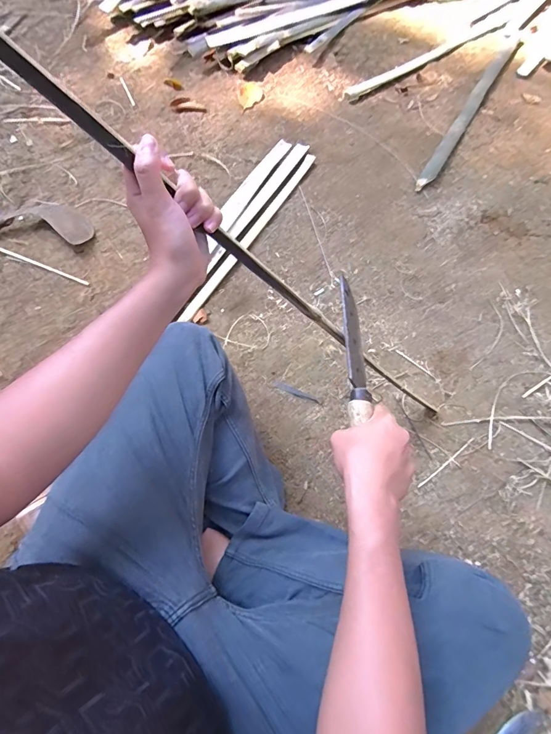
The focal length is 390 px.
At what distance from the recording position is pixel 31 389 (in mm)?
363

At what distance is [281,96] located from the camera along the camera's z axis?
47.34 inches

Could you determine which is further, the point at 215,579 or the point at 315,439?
the point at 315,439

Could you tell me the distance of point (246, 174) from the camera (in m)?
1.075

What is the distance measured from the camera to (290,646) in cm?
45.1

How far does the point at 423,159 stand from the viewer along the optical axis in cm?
108.1

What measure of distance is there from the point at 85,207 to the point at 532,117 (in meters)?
1.344

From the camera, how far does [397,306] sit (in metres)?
0.910

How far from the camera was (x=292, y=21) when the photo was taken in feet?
4.219

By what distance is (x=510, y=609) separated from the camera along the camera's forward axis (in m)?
0.431

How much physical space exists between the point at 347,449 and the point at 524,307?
723 millimetres

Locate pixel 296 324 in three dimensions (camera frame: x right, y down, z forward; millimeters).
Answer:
(48, -97, 885)

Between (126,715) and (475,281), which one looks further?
(475,281)

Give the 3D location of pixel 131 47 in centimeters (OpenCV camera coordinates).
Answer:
(-46.7, -103.8, 127.6)

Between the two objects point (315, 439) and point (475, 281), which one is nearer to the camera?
point (315, 439)

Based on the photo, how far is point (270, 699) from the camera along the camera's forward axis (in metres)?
0.418

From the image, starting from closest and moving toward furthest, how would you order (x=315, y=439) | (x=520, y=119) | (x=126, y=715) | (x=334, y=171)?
(x=126, y=715)
(x=315, y=439)
(x=334, y=171)
(x=520, y=119)

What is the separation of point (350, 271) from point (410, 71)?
0.853 m

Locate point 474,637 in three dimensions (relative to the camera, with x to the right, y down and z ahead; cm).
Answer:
(20.6, 28.1, 40.8)

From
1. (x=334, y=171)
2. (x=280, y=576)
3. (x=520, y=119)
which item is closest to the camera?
(x=280, y=576)

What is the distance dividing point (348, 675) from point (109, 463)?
1.199ft

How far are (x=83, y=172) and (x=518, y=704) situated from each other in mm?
1458

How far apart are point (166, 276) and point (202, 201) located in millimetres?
81
